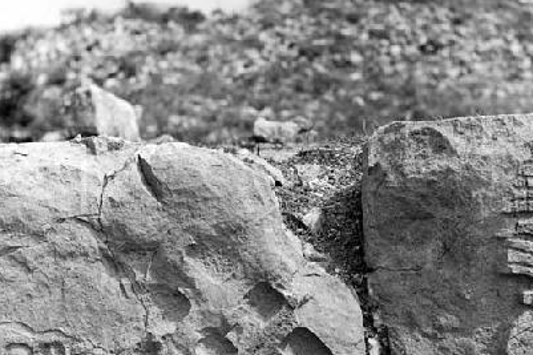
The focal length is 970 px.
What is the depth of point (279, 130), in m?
6.55
